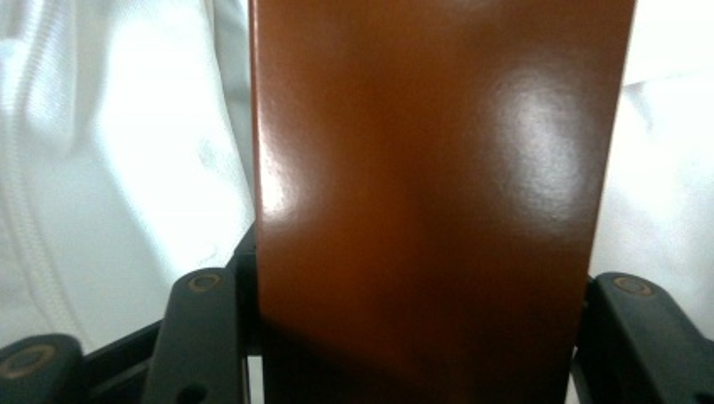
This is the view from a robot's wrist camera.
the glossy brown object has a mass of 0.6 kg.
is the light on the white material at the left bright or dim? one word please bright
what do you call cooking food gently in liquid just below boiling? simmering
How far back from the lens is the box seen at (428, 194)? That's 6.6cm.
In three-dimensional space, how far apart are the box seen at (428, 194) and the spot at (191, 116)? Roughly 10.1cm in a straight line.
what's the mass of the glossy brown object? the glossy brown object has a mass of 0.6 kg.
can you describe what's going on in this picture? a glossy reddish-brown rectangular object fills the middle of the view, with dark gripper parts on either side of it near the bottom. behind it there's white material, with bright light falling across it.
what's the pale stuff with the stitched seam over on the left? it looks like white fabric, maybe part of a garment or a bag.
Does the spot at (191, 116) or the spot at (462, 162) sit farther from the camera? The spot at (191, 116), I'd say.
